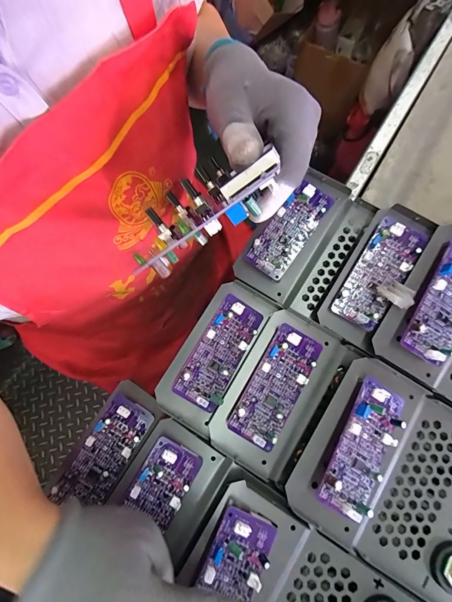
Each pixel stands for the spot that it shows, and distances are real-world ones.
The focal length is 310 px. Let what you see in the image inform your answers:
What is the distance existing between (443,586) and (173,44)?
0.513 metres

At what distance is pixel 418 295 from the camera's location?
291 mm

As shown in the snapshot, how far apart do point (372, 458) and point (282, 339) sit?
0.417 feet

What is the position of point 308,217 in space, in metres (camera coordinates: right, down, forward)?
(0.093, -0.094, 0.348)

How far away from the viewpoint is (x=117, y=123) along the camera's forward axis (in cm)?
23.4

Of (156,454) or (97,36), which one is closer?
(97,36)

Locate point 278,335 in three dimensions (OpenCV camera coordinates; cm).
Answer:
(5.2, 3.4, 30.7)

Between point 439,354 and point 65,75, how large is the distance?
0.361 meters

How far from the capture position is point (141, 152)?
26.0 cm

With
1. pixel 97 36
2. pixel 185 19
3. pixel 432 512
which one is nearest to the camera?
pixel 97 36

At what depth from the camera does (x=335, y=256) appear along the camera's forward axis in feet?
1.177

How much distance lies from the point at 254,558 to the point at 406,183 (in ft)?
1.459

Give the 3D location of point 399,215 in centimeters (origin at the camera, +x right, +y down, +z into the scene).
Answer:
(18.7, -9.2, 33.3)

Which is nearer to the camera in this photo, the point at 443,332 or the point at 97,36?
the point at 97,36

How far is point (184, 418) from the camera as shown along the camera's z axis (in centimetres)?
31.0

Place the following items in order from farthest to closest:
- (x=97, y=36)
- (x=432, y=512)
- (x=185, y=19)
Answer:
1. (x=432, y=512)
2. (x=185, y=19)
3. (x=97, y=36)

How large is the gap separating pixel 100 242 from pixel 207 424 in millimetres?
199

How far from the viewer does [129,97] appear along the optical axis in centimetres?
23.6

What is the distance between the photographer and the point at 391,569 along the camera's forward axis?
271mm

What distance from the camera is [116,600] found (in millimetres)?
183

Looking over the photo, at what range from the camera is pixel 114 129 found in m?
0.233

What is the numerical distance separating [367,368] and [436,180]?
0.279m
